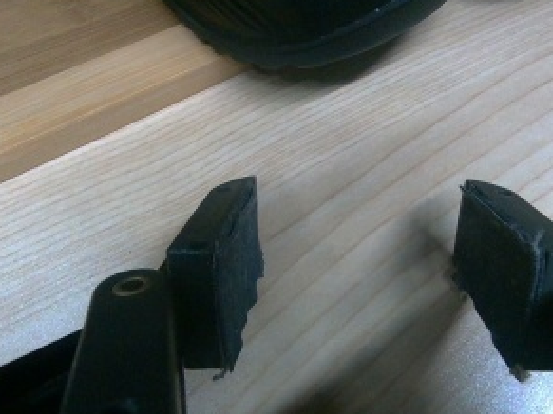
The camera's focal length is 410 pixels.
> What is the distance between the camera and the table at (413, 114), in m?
0.125 m
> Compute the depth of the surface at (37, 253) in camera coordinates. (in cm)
11.6 cm
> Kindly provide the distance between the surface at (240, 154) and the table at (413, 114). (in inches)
2.2 in
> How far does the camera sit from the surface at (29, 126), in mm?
122 mm
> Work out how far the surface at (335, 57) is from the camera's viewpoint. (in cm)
10.8 cm
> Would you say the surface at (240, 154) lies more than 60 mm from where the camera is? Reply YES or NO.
YES
